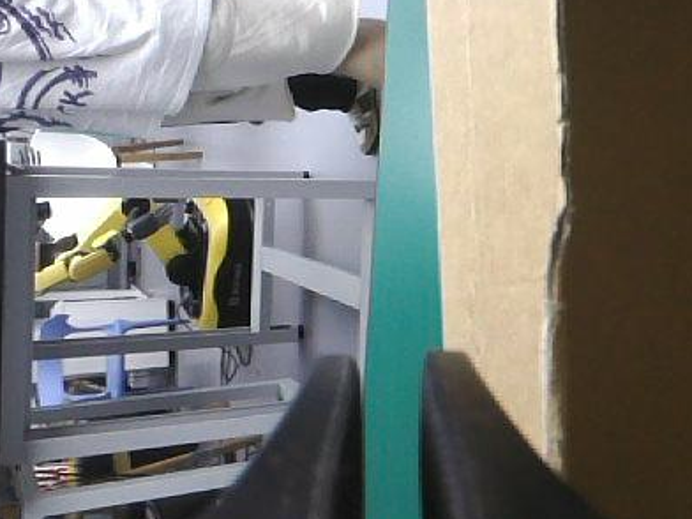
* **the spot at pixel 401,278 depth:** 661 mm
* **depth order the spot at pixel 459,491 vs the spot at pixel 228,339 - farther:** The spot at pixel 228,339
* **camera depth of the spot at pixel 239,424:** 3200 mm
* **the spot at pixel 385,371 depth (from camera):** 690 mm
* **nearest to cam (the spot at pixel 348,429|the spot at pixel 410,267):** The spot at pixel 348,429
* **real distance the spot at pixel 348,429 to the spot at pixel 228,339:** 3290 mm
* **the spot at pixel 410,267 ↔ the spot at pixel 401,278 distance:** 16 mm
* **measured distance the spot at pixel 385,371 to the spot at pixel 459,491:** 609 mm
